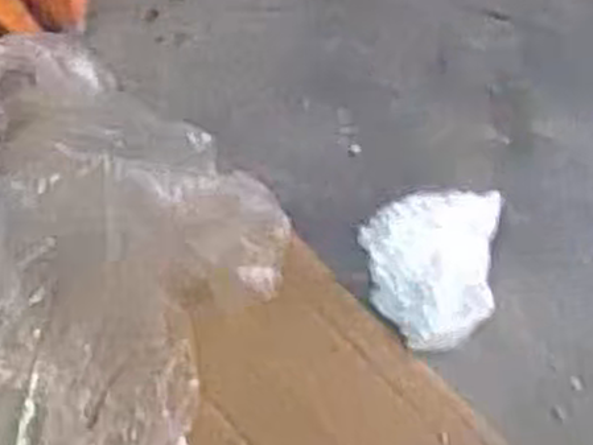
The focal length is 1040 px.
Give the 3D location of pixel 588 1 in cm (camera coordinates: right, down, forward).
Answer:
(22.9, -17.3, 81.5)

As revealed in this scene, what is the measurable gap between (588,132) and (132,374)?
14.83 inches

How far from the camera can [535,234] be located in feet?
2.45

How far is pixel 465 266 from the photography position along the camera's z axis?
27.64 inches

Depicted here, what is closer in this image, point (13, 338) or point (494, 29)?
point (13, 338)

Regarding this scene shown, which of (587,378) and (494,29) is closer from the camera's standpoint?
(587,378)

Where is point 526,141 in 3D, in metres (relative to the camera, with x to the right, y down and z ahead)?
(0.173, -0.061, 0.779)

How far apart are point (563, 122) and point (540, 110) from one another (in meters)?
0.02

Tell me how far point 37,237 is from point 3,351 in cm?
7.6

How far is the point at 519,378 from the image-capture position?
712mm

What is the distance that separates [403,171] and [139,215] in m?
0.21

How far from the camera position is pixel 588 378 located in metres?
0.71

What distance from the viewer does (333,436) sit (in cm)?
70.4

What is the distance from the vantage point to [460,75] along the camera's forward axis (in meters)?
0.80

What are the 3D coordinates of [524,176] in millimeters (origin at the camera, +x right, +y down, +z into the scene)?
(169, -34, 768)

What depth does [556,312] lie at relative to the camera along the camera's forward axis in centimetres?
72.5

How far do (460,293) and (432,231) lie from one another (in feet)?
0.15

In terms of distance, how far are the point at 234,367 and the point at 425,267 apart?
0.15 m

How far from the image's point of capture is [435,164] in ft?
2.55

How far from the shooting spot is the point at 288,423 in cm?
70.7

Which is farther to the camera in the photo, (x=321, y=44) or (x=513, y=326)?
(x=321, y=44)
